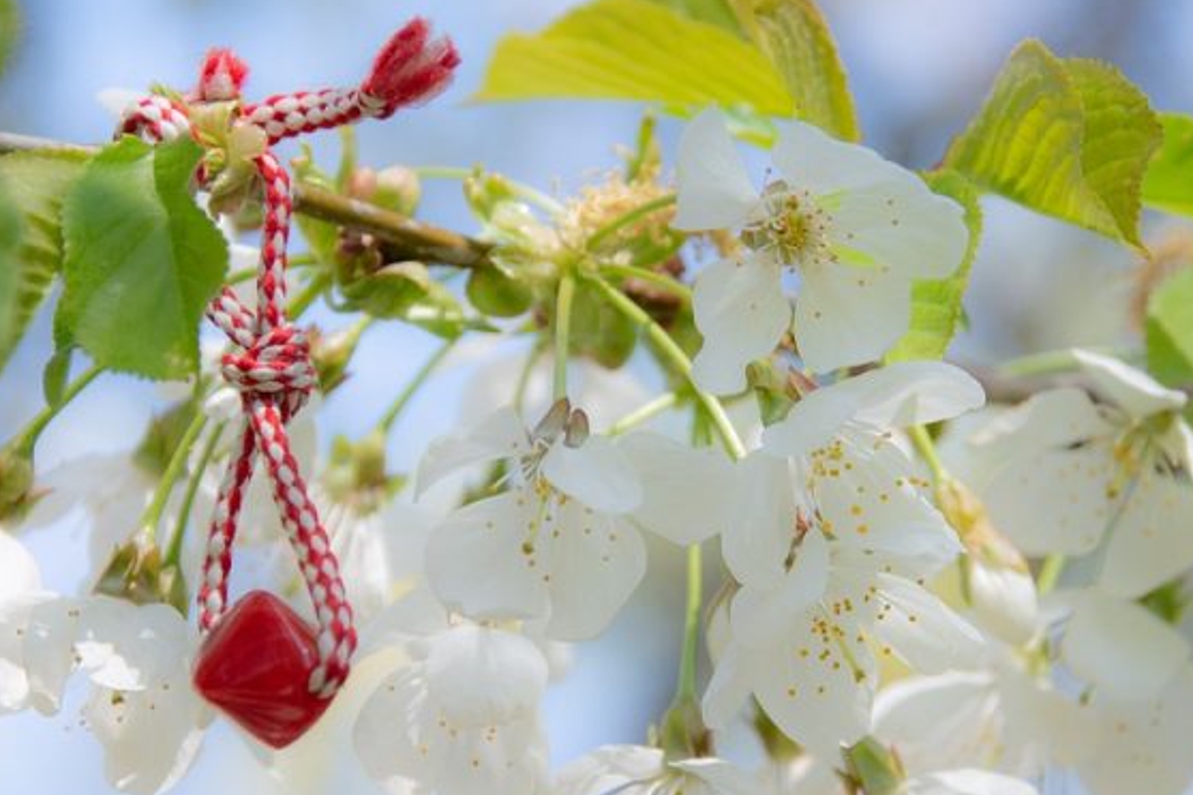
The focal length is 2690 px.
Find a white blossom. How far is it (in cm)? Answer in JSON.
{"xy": [1099, 476], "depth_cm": 30.2}
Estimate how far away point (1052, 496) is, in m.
0.30
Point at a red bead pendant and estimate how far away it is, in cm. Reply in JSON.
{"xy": [262, 667], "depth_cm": 24.3}
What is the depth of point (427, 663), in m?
0.27
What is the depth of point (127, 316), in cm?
23.1
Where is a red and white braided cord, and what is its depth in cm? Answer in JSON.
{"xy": [273, 337], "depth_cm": 25.2}
